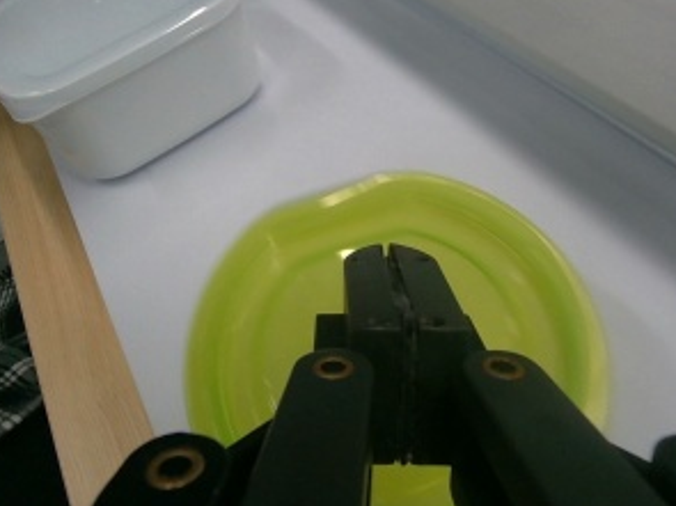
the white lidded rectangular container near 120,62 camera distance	0.22 m
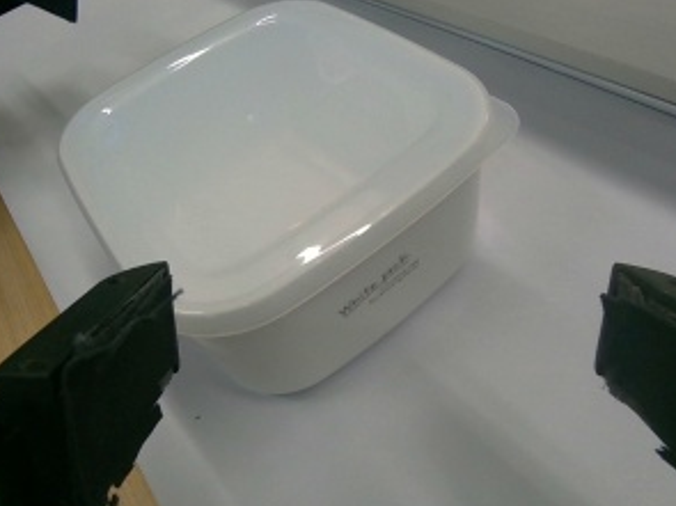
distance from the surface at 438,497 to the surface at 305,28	0.16 m
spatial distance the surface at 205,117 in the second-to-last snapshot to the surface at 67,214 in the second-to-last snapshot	0.10 m
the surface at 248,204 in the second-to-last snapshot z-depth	0.24 m
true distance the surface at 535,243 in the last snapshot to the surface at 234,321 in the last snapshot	0.12 m
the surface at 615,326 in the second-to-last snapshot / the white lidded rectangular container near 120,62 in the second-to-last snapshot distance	0.23 m
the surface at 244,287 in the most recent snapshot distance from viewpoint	0.12 m
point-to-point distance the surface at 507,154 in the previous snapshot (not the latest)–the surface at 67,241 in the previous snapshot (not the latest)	0.23 m
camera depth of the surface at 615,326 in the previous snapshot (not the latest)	0.18 m
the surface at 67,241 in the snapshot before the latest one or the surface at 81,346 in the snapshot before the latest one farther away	the surface at 67,241 in the snapshot before the latest one
